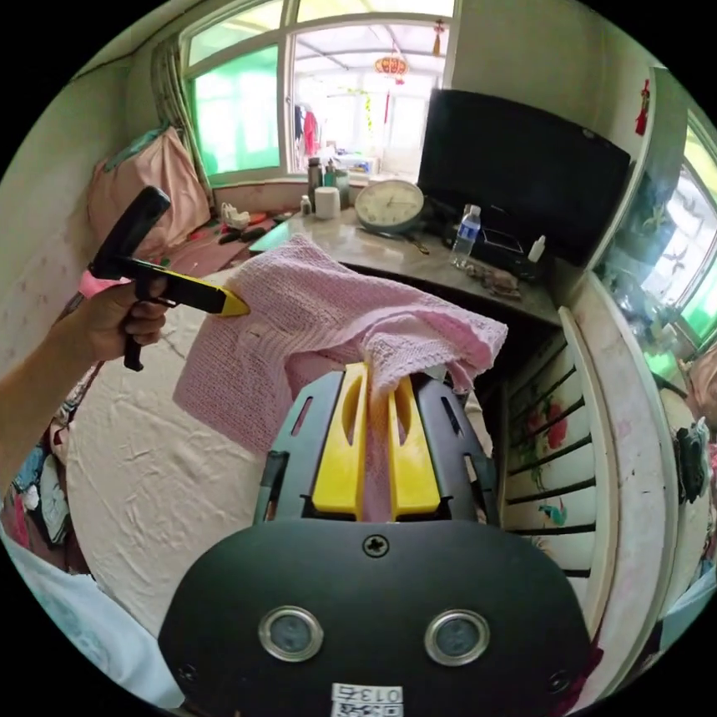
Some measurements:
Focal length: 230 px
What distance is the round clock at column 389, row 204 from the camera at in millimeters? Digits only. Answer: 859
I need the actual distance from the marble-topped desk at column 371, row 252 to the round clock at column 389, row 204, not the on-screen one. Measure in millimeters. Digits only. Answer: 296
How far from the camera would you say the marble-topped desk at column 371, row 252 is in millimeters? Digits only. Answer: 773
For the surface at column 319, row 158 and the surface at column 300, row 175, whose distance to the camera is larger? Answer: surface at column 300, row 175
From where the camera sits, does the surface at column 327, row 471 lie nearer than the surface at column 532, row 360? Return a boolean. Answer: True
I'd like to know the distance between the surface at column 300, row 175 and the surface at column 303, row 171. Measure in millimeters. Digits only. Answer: 35
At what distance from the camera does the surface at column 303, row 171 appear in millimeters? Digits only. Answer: 1106
